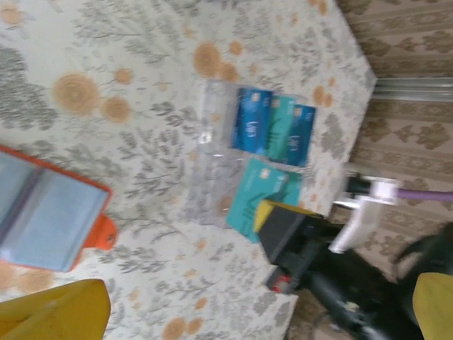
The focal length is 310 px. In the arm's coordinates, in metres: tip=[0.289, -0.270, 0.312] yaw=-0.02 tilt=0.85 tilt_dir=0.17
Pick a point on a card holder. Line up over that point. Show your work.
Card holder: pixel (47, 218)
Spot straight below the gripper: (22, 155)
Error right in the picture ≈ 0.006 m
Error up in the picture ≈ -0.065 m
Picture right, in the arm's axes = (cos(yaw), sin(yaw)) = (cos(-0.02), sin(-0.02)) = (1.000, -0.020)
Picture up, in the arm's axes = (-sin(yaw), cos(yaw)) = (0.020, 1.000)
Move = error right × picture right + error up × picture up = 0.006 × (1.000, -0.020) + (-0.065) × (0.020, 1.000) = (0.005, -0.065) m
Target = tip + move = (0.289, -0.270) + (0.005, -0.065) = (0.294, -0.335) m
Distance to move = √(0.005² + (-0.065)²) = 0.065 m
Already lined up (within 0.02 m)? 0.065 ≥ 0.02, so no
